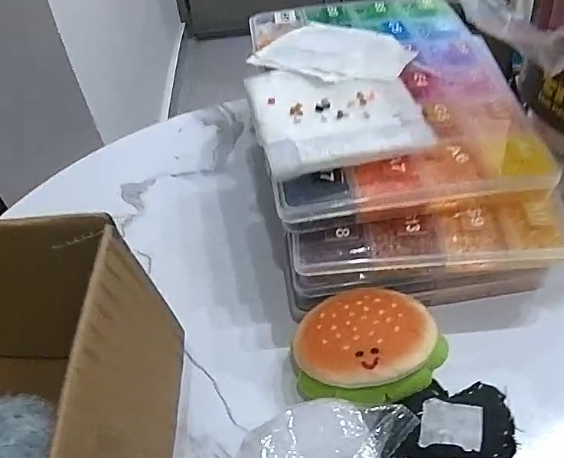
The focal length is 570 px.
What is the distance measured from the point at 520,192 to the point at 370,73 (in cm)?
9.7

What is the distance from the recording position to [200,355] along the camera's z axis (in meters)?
0.27

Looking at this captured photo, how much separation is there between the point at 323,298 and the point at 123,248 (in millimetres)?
98

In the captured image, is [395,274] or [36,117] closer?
[395,274]

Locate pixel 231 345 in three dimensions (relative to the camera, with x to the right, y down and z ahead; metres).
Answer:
(-0.024, 0.055, 0.266)

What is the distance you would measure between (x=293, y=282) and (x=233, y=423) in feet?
0.22

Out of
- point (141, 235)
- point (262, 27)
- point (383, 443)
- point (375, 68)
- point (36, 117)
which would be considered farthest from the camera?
point (36, 117)

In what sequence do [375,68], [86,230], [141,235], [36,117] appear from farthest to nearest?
1. [36,117]
2. [141,235]
3. [375,68]
4. [86,230]

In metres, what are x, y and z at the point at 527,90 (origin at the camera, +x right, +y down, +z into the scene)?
(0.129, -0.079, 0.281)

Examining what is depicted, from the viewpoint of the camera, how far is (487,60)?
302mm

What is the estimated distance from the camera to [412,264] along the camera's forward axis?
0.776 feet

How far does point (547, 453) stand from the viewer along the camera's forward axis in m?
0.21

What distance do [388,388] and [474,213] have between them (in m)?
0.09

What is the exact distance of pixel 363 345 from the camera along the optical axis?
220 mm

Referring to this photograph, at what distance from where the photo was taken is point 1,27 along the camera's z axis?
2.523 ft

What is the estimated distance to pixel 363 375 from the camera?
0.692ft

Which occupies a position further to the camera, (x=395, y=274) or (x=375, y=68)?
(x=375, y=68)

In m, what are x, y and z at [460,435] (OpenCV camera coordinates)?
(0.069, 0.079, 0.202)

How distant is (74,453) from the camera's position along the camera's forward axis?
14.3 centimetres

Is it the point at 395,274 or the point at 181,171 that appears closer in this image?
the point at 395,274

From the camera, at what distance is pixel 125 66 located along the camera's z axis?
1157 millimetres

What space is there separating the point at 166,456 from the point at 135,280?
68mm
